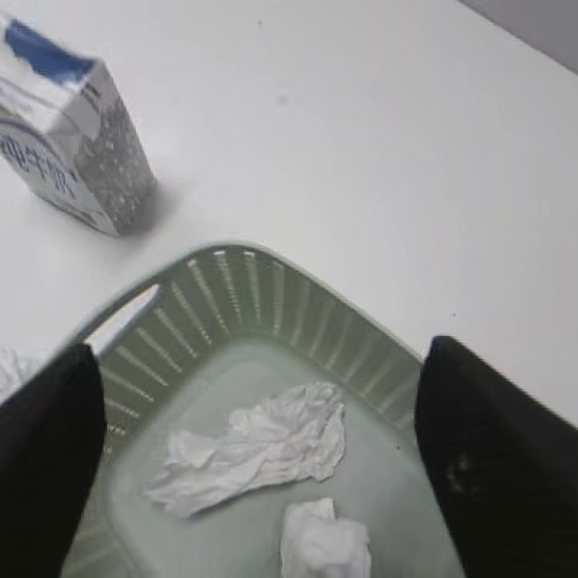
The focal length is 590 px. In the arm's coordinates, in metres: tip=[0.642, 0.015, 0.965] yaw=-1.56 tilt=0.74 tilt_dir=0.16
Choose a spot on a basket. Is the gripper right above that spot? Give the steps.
Basket: pixel (245, 290)
Spot straight below the gripper: (306, 426)
Gap right in the image ≈ -0.023 m
Gap up in the image ≈ 0.056 m
Image right, in the arm's axes = (cos(yaw), sin(yaw)) = (cos(-1.56), sin(-1.56)) = (0.011, -1.000)
Image up, in the arm's axes = (-sin(yaw), cos(yaw)) = (1.000, 0.011)
Move = gap right × image right + gap up × image up = -0.023 × (0.011, -1.000) + 0.056 × (1.000, 0.011) = (0.056, 0.024) m
Target = tip + move = (0.642, 0.015) + (0.056, 0.024) = (0.698, 0.039) m
Length of the move = √(0.056² + 0.024²) = 0.061 m
Lined up (within 0.02 m)? 0.061 ≥ 0.02, so no
